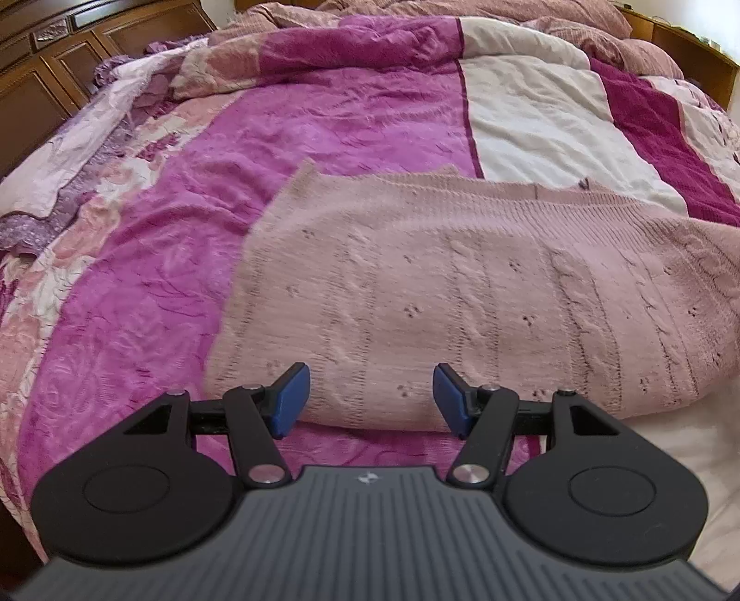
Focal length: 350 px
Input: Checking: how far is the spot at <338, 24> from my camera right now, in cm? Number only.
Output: 60.1
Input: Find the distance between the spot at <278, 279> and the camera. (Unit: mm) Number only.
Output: 210
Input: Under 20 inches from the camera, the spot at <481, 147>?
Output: Yes
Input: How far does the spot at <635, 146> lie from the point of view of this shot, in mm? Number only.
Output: 387
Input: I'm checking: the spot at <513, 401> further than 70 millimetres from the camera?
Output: Yes
